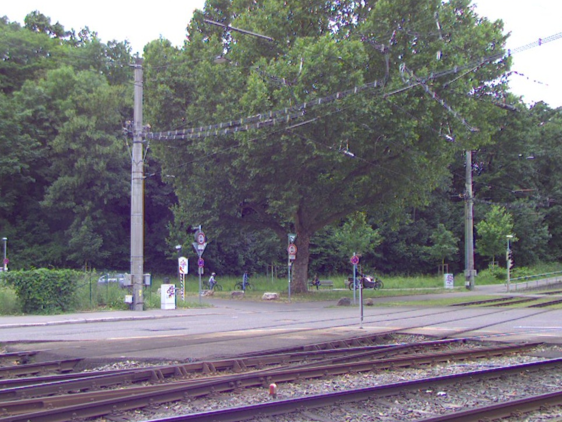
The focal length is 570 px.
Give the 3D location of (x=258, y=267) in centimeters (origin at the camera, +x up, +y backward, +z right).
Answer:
(-567, -6021, -246)

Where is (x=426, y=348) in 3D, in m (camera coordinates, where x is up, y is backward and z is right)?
(-2.60, -11.66, 2.77)

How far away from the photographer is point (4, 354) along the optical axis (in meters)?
10.2

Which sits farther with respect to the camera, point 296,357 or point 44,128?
point 44,128

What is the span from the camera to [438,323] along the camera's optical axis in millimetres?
17095

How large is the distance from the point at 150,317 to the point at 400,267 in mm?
47719

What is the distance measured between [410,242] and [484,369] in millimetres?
54275

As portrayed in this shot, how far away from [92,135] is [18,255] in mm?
12689

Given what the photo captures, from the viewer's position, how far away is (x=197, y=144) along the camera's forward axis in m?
34.3

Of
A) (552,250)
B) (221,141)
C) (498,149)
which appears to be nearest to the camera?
(221,141)

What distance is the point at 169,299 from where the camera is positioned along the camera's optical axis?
26.1 meters

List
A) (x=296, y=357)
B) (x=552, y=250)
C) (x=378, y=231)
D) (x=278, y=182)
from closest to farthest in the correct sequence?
1. (x=296, y=357)
2. (x=278, y=182)
3. (x=378, y=231)
4. (x=552, y=250)

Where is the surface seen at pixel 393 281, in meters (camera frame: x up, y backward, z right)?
(-5.87, -50.88, 9.27)

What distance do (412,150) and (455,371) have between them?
24.1m

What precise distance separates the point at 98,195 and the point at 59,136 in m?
8.89

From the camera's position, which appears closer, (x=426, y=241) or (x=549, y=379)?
(x=549, y=379)

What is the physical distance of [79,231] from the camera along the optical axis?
153 feet

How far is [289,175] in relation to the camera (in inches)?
1282

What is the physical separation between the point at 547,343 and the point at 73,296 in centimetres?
1743

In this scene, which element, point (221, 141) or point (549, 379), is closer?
point (549, 379)

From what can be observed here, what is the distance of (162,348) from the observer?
1049 centimetres

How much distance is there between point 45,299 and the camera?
2173cm

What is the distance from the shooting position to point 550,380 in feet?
30.3
